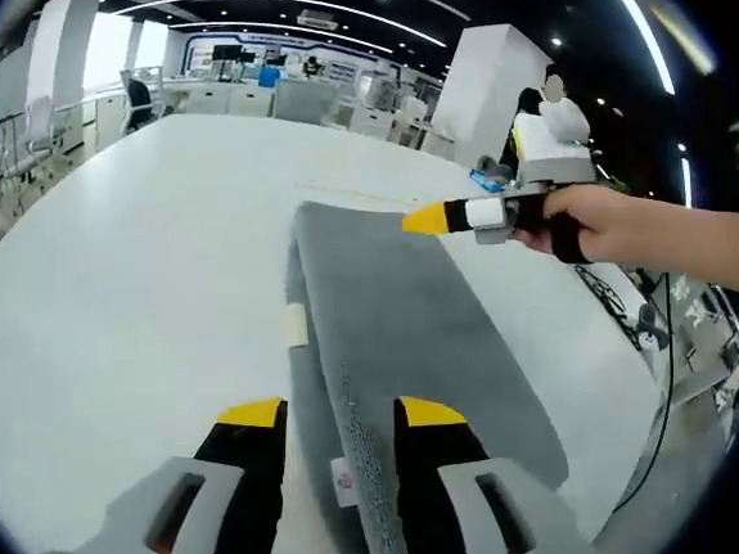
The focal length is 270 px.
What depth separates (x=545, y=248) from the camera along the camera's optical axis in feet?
0.694

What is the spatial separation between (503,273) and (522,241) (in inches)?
7.35

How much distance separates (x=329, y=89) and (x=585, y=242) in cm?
251.4

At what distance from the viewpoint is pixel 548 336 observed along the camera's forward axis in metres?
0.300

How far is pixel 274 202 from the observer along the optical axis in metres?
0.332

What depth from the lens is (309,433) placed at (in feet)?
0.456

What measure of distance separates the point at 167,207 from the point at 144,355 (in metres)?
0.206

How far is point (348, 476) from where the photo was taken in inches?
4.91

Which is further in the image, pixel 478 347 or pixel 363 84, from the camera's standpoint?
pixel 363 84

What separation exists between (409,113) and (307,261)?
3167 mm

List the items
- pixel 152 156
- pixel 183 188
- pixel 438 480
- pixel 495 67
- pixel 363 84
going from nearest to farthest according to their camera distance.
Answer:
1. pixel 438 480
2. pixel 183 188
3. pixel 152 156
4. pixel 495 67
5. pixel 363 84

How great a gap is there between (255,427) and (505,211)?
0.712ft

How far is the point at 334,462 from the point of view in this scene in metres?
0.130

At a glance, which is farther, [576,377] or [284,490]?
[576,377]

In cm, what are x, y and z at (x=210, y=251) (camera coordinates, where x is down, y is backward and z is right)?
(-2.5, -22.6, -15.0)

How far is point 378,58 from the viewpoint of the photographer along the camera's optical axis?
14.711 feet

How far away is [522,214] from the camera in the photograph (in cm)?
19.7

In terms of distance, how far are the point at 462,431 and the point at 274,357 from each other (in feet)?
0.437

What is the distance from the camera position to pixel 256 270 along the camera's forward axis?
22.8 centimetres

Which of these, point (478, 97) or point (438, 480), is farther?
point (478, 97)

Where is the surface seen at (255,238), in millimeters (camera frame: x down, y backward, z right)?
(-40, -262, -117)

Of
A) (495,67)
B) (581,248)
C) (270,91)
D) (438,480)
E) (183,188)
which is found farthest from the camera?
(495,67)

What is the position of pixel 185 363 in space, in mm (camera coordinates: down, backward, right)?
(56, -141, -118)
